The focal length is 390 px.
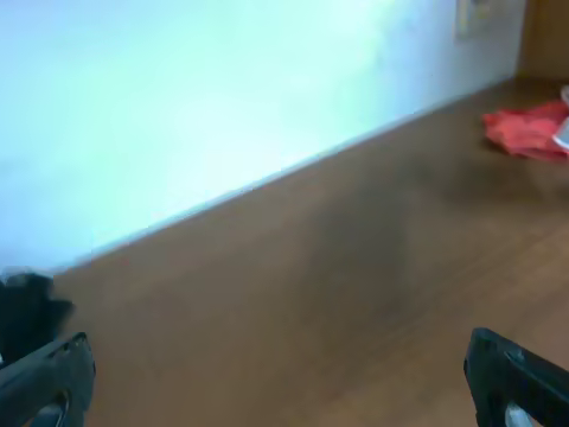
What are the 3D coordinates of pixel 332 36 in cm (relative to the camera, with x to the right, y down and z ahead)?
(8.6, -31.6, 68.6)

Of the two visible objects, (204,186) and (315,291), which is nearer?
(315,291)

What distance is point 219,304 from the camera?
0.460 metres

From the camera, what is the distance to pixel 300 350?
380mm

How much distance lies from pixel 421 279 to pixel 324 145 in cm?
40.0

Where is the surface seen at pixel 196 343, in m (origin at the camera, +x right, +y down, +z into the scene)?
(-0.096, 0.141, 0.415)

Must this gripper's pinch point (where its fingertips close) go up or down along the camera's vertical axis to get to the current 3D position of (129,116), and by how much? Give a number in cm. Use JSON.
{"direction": "up", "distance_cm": 17.7}

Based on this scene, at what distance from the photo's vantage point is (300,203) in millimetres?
629

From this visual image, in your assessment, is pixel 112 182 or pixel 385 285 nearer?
pixel 385 285

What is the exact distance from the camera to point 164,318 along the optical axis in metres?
0.459

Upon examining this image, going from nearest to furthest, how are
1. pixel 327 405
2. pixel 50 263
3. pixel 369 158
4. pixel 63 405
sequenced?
pixel 63 405 < pixel 327 405 < pixel 50 263 < pixel 369 158

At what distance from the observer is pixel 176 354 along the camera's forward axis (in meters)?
0.407

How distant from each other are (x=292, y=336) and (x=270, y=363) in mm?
37

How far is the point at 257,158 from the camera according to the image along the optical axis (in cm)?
70.0

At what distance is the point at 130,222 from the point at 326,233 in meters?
0.320

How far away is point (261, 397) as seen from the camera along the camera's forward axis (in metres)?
0.344

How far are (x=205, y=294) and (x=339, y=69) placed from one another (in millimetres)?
484

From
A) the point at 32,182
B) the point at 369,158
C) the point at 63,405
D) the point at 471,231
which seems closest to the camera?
the point at 63,405

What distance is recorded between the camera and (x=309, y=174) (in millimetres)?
709

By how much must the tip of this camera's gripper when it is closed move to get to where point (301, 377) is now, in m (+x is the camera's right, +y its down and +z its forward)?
(0.017, 0.118, 0.259)

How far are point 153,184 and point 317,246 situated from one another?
0.949 ft

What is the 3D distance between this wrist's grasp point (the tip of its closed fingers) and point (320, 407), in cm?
26.7

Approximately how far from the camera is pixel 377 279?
1.453ft

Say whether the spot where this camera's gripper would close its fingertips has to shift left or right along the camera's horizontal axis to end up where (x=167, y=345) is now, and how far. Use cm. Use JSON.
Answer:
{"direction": "left", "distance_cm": 12.6}

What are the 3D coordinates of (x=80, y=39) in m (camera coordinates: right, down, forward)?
(-0.270, -0.230, 0.503)

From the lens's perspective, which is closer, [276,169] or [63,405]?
[63,405]
